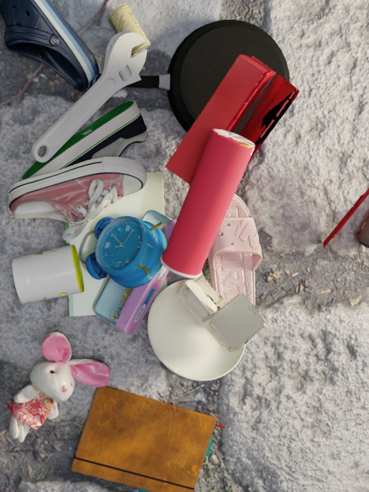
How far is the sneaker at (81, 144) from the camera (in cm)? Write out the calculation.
Opposite edges: (22, 179), (138, 107)
Physical size across the view ≈ 23.2 cm
Size in the image = √((138 - 22)² + (179 - 107)²) = 137 px
Focal length ≈ 630 px
Distance from the camera = focal length × physical size / size in the image = 630 × 23.2 / 137 = 106.7 cm
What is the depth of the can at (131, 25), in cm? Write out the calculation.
Opposite edges: (116, 7), (143, 51)
Physical size across the view ≈ 8.8 cm
Size in the image = √((143 - 116)² + (51 - 7)²) = 52 px
Distance from the camera = focal length × physical size / size in the image = 630 × 8.8 / 52 = 106.6 cm
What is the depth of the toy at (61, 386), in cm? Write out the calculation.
Opposite edges: (10, 433), (109, 367)
Physical size across the view ≈ 20.4 cm
Size in the image = √((109 - 10)² + (433 - 367)²) = 119 px
Distance from the camera = focal length × physical size / size in the image = 630 × 20.4 / 119 = 108.0 cm
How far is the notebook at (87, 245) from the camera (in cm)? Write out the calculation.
Opposite edges: (162, 173), (68, 314)
Physical size across the view ≈ 30.2 cm
Size in the image = √((162 - 68)² + (314 - 173)²) = 169 px
Distance from the camera = focal length × physical size / size in the image = 630 × 30.2 / 169 = 112.6 cm
